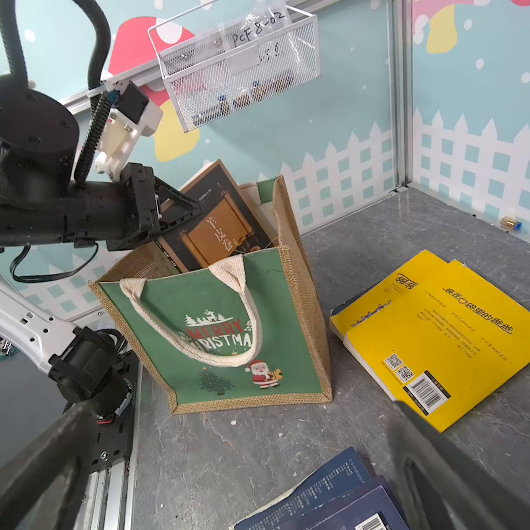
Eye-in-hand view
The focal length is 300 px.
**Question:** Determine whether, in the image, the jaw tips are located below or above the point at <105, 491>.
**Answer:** above

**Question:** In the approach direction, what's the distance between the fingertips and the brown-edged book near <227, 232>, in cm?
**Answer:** 30.4 cm

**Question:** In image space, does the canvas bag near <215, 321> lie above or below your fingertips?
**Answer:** above

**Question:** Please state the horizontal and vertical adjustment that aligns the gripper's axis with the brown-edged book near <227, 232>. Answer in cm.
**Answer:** left by 2.3 cm and down by 6.2 cm

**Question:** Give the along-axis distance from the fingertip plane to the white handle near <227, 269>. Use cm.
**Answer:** 19.9 cm

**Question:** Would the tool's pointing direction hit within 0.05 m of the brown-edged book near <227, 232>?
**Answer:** nope

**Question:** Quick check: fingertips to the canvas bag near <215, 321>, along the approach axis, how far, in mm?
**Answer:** 221 mm

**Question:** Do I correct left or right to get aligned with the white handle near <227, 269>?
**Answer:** left

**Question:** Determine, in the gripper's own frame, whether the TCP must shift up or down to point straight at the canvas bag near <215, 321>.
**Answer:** down

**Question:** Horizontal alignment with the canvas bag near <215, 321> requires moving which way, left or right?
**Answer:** left

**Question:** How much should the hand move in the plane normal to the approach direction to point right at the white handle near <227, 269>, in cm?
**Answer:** left by 1.7 cm and down by 5.7 cm

